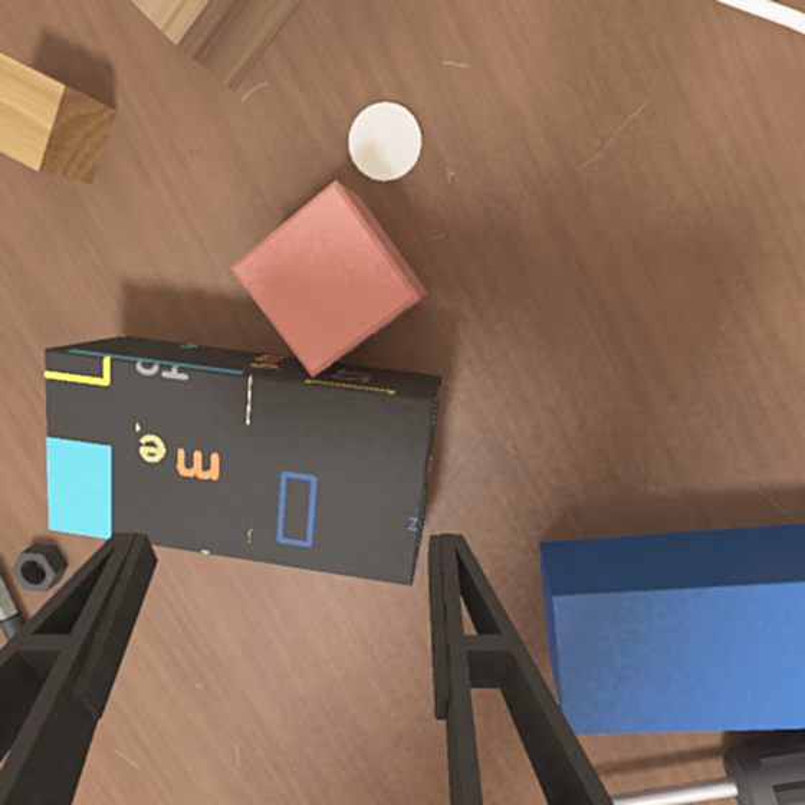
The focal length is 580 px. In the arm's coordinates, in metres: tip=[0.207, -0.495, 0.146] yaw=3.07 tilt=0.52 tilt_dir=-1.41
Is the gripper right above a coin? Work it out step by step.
Coin: pixel (385, 141)
Where the gripper would land: (362, 441)
Offset right in the image ≈ 0.001 m
Offset up in the image ≈ 0.088 m
Image right, in the arm's axes = (cos(yaw), sin(yaw)) = (cos(3.07), sin(3.07)) = (-0.997, 0.072)
Image up, in the arm's axes = (-sin(yaw), cos(yaw)) = (-0.072, -0.997)
Move = offset right × image right + offset up × image up = 0.001 × (-0.997, 0.072) + 0.088 × (-0.072, -0.997) = (-0.007, -0.088) m
Goal = tip + move = (0.207, -0.495) + (-0.007, -0.088) = (0.200, -0.583) m
Distance to move = √((-0.007)² + (-0.088)²) = 0.088 m
Lined up (within 0.02 m)? 0.088 ≥ 0.02, so no
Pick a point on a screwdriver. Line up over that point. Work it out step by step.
Screwdriver: pixel (746, 778)
Where the gripper would land: (362, 441)
Offset right in the image ≈ 0.129 m
Offset up in the image ≈ -0.121 m
Image right, in the arm's axes = (cos(yaw), sin(yaw)) = (cos(3.07), sin(3.07)) = (-0.997, 0.072)
Image up, in the arm's axes = (-sin(yaw), cos(yaw)) = (-0.072, -0.997)
Move = offset right × image right + offset up × image up = 0.129 × (-0.997, 0.072) + (-0.121) × (-0.072, -0.997) = (-0.120, 0.130) m
Goal = tip + move = (0.207, -0.495) + (-0.120, 0.130) = (0.087, -0.365) m
Distance to move = √((-0.120)² + 0.130²) = 0.177 m
Lined up before the move (within 0.02 m)? 0.177 ≥ 0.02, so no
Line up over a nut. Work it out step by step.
Nut: pixel (32, 571)
Where the gripper would land: (362, 441)
Offset right in the image ≈ -0.142 m
Offset up in the image ≈ -0.071 m
Image right, in the arm's axes = (cos(yaw), sin(yaw)) = (cos(3.07), sin(3.07)) = (-0.997, 0.072)
Image up, in the arm's axes = (-sin(yaw), cos(yaw)) = (-0.072, -0.997)
Move = offset right × image right + offset up × image up = -0.142 × (-0.997, 0.072) + (-0.071) × (-0.072, -0.997) = (0.147, 0.061) m
Goal = tip + move = (0.207, -0.495) + (0.147, 0.061) = (0.354, -0.434) m
Distance to move = √(0.147² + 0.061²) = 0.159 m
Lined up before the move (within 0.02 m)? 0.159 ≥ 0.02, so no
